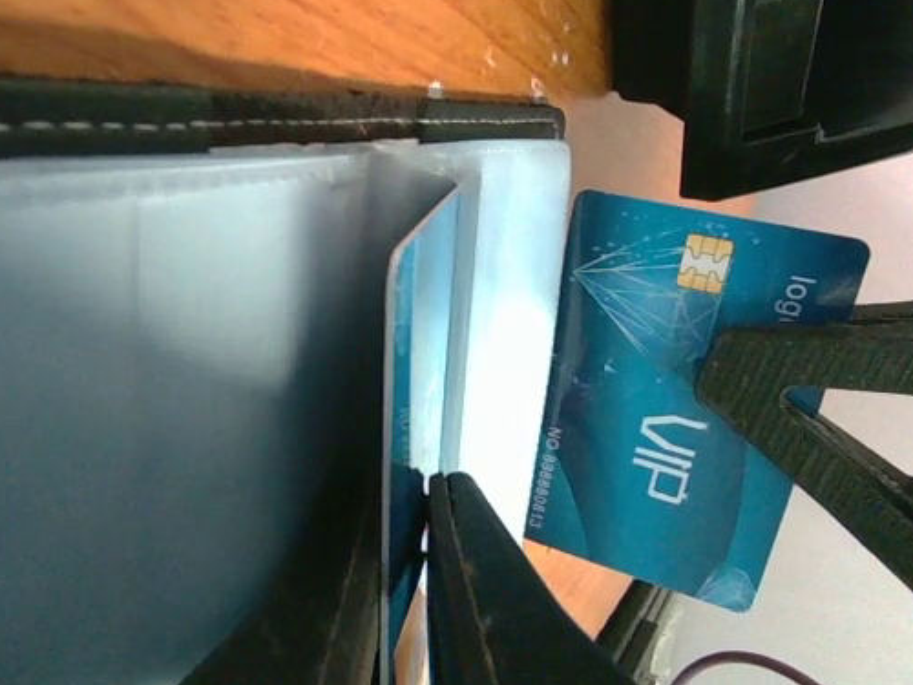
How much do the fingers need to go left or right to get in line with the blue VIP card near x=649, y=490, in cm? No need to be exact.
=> 5 cm right
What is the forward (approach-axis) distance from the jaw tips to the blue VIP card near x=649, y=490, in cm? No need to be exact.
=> approx. 5 cm
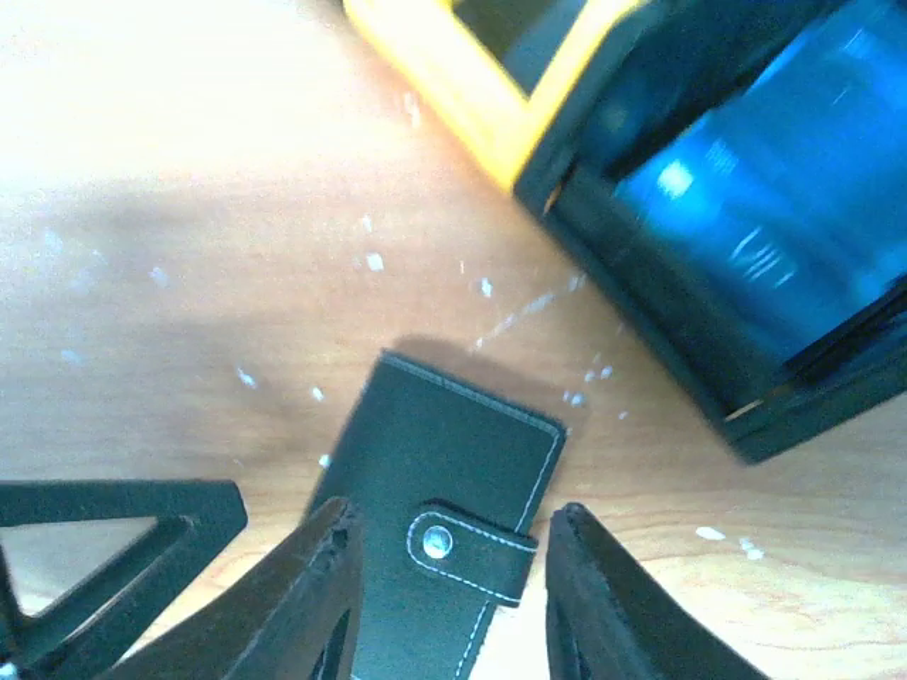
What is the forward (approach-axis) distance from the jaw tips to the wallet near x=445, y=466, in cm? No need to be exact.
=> approx. 8 cm
